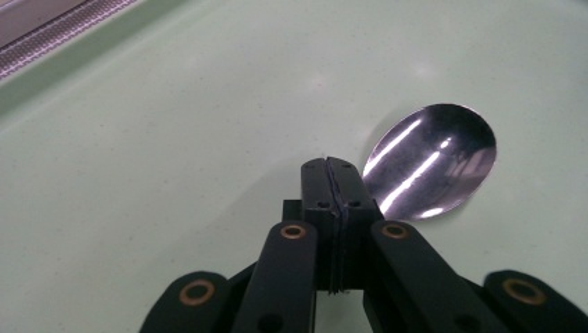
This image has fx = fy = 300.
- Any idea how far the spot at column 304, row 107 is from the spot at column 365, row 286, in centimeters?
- 8.1 cm.
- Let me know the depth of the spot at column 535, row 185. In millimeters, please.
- 120 mm.
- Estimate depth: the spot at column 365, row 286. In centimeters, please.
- 7.8 cm.
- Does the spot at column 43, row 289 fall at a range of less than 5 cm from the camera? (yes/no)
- No.
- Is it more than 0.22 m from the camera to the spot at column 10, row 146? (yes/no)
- No.
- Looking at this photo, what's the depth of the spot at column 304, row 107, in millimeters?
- 134 mm.
